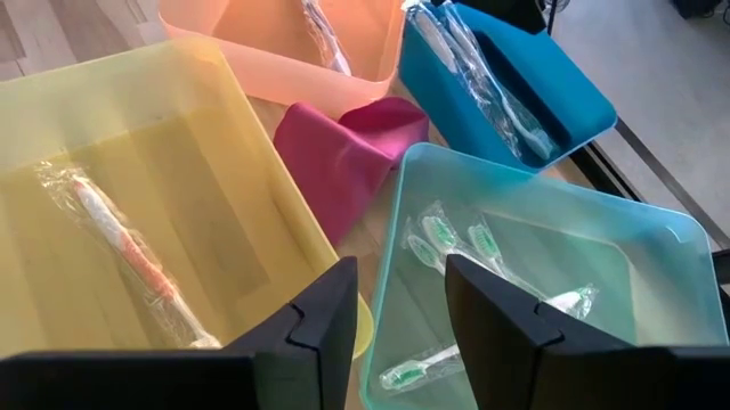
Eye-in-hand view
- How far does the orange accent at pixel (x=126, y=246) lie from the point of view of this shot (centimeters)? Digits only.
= 25.6
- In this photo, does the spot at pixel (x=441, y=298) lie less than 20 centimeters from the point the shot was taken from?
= No
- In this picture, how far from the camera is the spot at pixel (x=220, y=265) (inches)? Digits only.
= 10.8
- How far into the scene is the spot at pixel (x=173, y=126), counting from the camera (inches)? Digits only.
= 12.2
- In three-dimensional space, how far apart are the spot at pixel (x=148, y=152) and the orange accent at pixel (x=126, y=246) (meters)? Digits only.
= 0.083
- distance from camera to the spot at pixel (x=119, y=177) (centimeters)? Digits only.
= 28.3
